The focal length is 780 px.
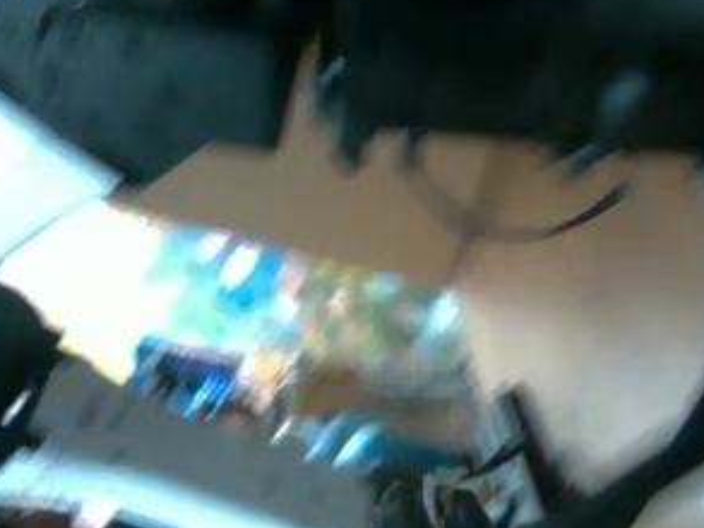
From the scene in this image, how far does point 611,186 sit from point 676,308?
0.16m

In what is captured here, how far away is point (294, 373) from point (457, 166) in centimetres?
180.8

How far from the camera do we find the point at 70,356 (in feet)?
1.32

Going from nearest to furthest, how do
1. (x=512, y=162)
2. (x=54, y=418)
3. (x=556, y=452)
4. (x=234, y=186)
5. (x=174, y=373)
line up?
(x=54, y=418), (x=556, y=452), (x=512, y=162), (x=234, y=186), (x=174, y=373)

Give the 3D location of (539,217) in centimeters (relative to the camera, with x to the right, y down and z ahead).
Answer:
(18.3, -4.6, 74.0)

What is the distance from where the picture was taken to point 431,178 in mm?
996

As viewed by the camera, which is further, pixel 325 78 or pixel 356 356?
pixel 356 356

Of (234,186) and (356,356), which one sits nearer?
(234,186)

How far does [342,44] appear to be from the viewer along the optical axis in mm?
188

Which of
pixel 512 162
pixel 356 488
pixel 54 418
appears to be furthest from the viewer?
pixel 512 162

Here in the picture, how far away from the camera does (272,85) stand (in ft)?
0.60

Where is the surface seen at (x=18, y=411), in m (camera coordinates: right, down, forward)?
(-0.148, 0.066, 0.371)

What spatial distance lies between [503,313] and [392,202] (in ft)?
0.91

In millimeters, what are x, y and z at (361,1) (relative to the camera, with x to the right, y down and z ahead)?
(3, -61, 180)

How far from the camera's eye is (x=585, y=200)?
642mm

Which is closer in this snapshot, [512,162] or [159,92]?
[159,92]

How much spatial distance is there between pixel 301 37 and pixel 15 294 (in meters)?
0.26

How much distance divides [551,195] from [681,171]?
23.0 cm

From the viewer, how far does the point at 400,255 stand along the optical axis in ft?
3.39

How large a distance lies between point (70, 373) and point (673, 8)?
0.32m

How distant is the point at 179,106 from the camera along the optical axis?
192mm

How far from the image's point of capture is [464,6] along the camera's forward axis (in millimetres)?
181

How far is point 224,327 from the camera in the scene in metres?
2.76
